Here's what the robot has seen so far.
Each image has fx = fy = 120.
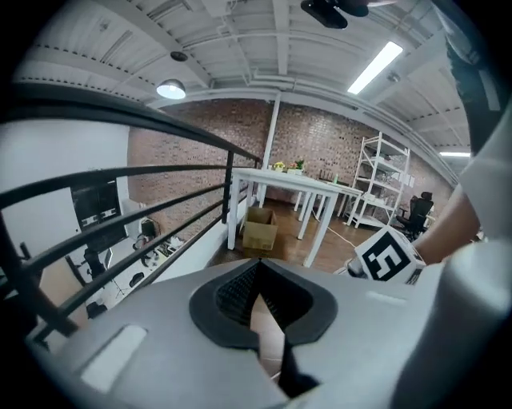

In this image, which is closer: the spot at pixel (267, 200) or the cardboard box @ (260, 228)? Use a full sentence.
The nearer to the camera, of the spot at pixel (267, 200) and the cardboard box @ (260, 228), is the cardboard box @ (260, 228).

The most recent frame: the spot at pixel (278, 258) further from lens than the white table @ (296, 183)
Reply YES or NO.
YES

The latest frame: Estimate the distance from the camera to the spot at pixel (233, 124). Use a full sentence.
From the lens, the spot at pixel (233, 124) is about 2.38 m away.

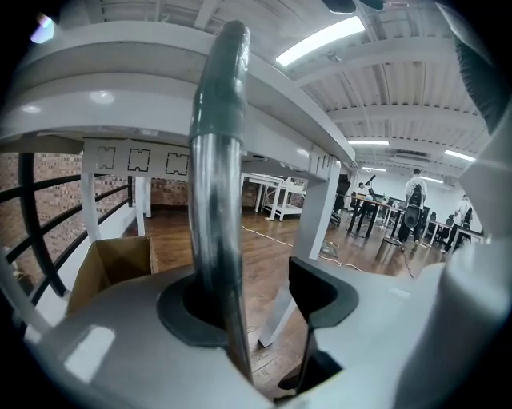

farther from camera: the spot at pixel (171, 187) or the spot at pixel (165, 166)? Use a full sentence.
Between the spot at pixel (171, 187) and the spot at pixel (165, 166), the greater distance from the camera belongs to the spot at pixel (171, 187).

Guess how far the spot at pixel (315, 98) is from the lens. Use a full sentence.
Along the camera's viewing axis, the spot at pixel (315, 98) is 2.13 m out.

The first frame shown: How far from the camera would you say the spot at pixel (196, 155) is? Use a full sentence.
The spot at pixel (196, 155) sits 2.69 m from the camera.

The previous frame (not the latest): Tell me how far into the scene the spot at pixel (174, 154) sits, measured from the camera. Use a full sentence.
The z-distance from the camera to the spot at pixel (174, 154) is 2.77 m.

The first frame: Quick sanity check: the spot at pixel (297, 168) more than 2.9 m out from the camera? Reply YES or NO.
NO

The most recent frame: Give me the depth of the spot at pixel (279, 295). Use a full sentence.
The spot at pixel (279, 295) appears at a camera distance of 0.29 m.

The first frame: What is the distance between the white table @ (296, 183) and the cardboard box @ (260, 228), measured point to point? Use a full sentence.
The segment joining the white table @ (296, 183) and the cardboard box @ (260, 228) has a length of 0.50 m.

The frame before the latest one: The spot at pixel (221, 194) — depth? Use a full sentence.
The spot at pixel (221, 194) is at a depth of 2.87 m.

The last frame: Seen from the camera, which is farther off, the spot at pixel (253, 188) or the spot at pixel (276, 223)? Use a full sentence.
Comparing the spot at pixel (253, 188) with the spot at pixel (276, 223), the object at greater depth is the spot at pixel (253, 188).

